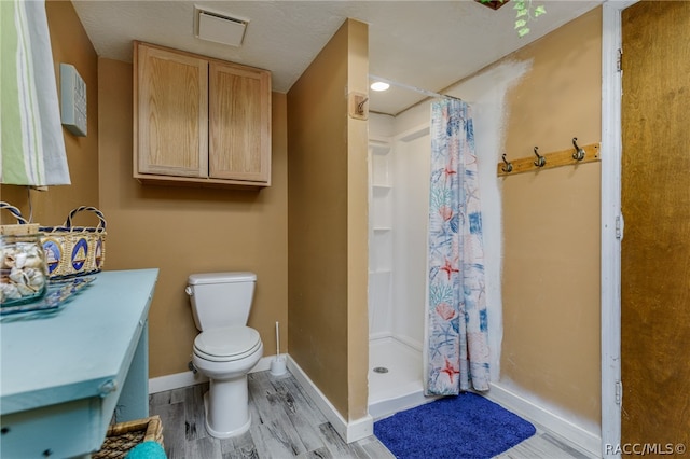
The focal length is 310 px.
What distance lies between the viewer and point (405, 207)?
9.63 ft

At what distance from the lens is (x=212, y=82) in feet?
6.51

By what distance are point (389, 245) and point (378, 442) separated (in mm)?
1783

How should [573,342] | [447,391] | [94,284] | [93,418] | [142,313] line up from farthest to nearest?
[447,391], [573,342], [94,284], [142,313], [93,418]

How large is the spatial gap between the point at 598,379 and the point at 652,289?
0.50 meters

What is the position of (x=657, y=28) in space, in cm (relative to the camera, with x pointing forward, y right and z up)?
(132, 132, 85)

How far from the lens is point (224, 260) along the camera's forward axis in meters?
2.33

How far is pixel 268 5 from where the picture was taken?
5.00 ft

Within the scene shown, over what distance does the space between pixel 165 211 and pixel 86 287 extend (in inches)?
55.1

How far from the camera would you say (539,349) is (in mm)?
1737

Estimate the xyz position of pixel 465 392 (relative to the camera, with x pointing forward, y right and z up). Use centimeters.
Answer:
(205, 79, -108)

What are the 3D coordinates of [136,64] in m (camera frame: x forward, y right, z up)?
(1.80, -1.20, 0.95)

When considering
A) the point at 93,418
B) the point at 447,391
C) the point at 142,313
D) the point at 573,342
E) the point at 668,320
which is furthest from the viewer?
the point at 447,391

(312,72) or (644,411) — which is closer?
(644,411)

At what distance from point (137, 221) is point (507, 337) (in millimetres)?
2502

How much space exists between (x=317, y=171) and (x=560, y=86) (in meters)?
1.41

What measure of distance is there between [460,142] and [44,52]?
6.46 ft

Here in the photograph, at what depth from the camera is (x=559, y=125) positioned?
1.65 metres

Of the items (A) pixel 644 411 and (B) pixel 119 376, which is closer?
(B) pixel 119 376

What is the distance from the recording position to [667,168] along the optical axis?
1282 mm

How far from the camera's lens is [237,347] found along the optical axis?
5.48 feet

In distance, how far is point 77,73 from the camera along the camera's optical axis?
4.75ft
